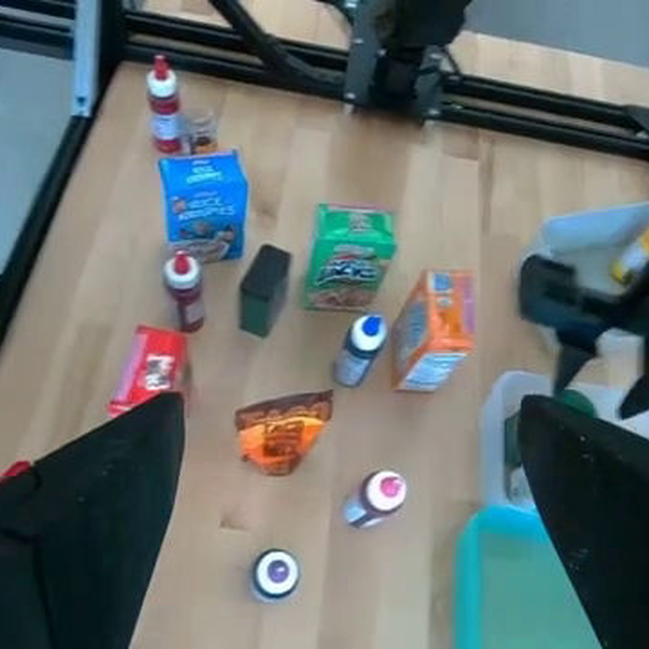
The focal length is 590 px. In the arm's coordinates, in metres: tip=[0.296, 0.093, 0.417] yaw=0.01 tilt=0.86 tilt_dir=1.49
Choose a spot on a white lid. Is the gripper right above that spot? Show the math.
White lid: at (274, 570)
Going straight down, the gripper lands at: (270, 578)
Error right in the picture ≈ 0.003 m
Error up in the picture ≈ 0.005 m
Picture right, in the arm's axes = (cos(yaw), sin(yaw)) = (cos(0.01), sin(0.01)) = (1.000, 0.010)
Picture up, in the arm's axes = (-sin(yaw), cos(yaw)) = (-0.010, 1.000)
Move = error right × picture right + error up × picture up = 0.003 × (1.000, 0.010) + 0.005 × (-0.010, 1.000) = (0.003, 0.005) m
Goal = tip + move = (0.296, 0.093) + (0.003, 0.005) = (0.299, 0.098) m
Length of the move = √(0.003² + 0.005²) = 0.006 m
Lined up (within 0.02 m)? 0.006 < 0.02, so yes
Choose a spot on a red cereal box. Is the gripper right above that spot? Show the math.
Red cereal box: at (157, 372)
Going straight down, the gripper lands at: (270, 578)
Error right in the picture ≈ -0.089 m
Error up in the picture ≈ 0.137 m
Picture right, in the arm's axes = (cos(yaw), sin(yaw)) = (cos(0.01), sin(0.01)) = (1.000, 0.010)
Picture up, in the arm's axes = (-sin(yaw), cos(yaw)) = (-0.010, 1.000)
Move = error right × picture right + error up × picture up = -0.089 × (1.000, 0.010) + 0.137 × (-0.010, 1.000) = (-0.090, 0.136) m
Goal = tip + move = (0.296, 0.093) + (-0.090, 0.136) = (0.206, 0.229) m
Length of the move = √((-0.090)² + 0.136²) = 0.163 m
Lined up (within 0.02 m)? 0.163 ≥ 0.02, so no
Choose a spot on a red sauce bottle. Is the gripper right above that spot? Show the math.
Red sauce bottle: at (182, 267)
Going straight down, the gripper lands at: (270, 578)
Error right in the picture ≈ -0.083 m
Error up in the picture ≈ 0.245 m
Picture right, in the arm's axes = (cos(yaw), sin(yaw)) = (cos(0.01), sin(0.01)) = (1.000, 0.010)
Picture up, in the arm's axes = (-sin(yaw), cos(yaw)) = (-0.010, 1.000)
Move = error right × picture right + error up × picture up = -0.083 × (1.000, 0.010) + 0.245 × (-0.010, 1.000) = (-0.085, 0.244) m
Goal = tip + move = (0.296, 0.093) + (-0.085, 0.244) = (0.211, 0.337) m
Length of the move = √((-0.085)² + 0.244²) = 0.258 m
Lined up (within 0.02 m)? 0.258 ≥ 0.02, so no
